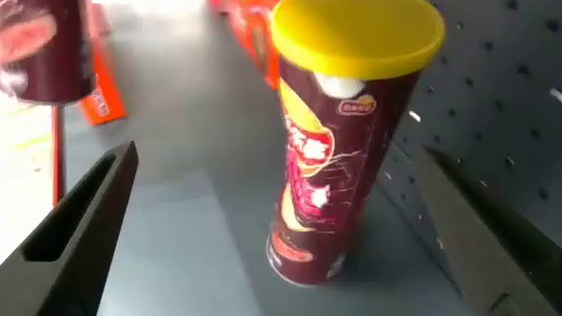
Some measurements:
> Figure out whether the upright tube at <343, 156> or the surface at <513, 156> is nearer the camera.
The upright tube at <343, 156>.
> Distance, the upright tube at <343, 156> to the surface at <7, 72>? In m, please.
About 0.211 metres.
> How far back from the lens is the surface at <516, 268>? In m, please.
About 0.079 metres.
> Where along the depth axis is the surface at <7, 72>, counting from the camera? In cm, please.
About 21.2 centimetres.
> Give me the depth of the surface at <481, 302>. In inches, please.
About 3.6 inches.
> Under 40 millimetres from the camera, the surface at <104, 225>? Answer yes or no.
No.
